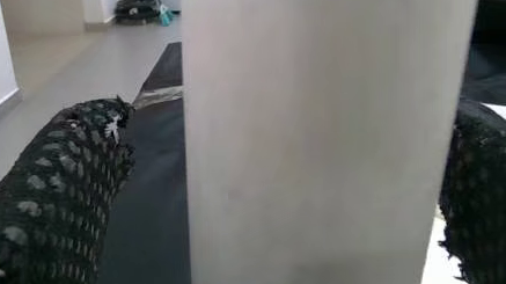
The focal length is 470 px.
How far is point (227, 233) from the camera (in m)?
0.070
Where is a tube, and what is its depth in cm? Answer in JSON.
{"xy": [321, 92], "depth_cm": 5.8}
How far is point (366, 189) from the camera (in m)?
0.063
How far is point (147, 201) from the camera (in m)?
0.350
